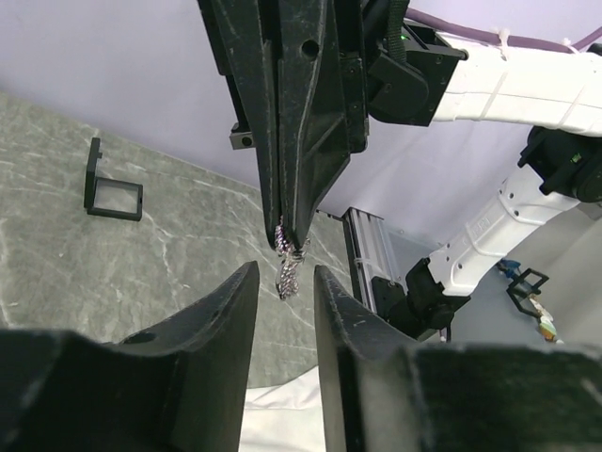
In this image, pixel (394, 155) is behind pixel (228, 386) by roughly 65.7 centimeters.
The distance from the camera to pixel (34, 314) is 38.4 centimeters.
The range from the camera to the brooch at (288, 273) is 15.1 centimeters.
